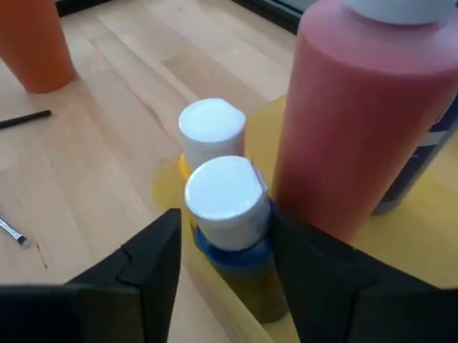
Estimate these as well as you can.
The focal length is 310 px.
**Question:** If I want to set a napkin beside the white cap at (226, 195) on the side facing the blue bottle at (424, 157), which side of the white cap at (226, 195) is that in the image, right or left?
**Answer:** Right

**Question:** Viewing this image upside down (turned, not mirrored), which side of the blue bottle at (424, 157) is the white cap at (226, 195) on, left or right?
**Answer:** Right

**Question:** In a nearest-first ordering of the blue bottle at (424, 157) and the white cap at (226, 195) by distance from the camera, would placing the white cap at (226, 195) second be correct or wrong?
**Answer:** Wrong

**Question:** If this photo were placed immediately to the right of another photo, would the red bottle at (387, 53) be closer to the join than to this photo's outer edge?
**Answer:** No

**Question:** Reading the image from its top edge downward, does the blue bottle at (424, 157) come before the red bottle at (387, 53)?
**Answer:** No

